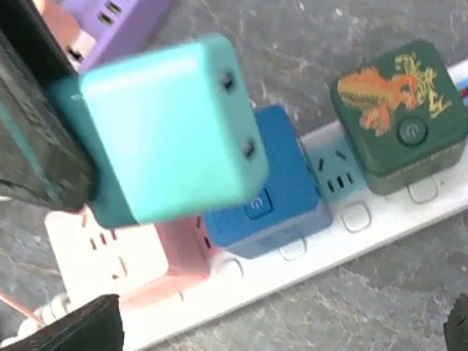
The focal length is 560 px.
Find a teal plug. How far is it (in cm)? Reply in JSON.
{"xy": [158, 112], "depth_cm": 13.0}
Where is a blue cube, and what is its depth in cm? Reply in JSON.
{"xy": [287, 214], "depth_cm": 27.7}
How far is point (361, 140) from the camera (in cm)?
27.4
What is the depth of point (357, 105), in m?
0.276
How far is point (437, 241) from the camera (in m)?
0.348
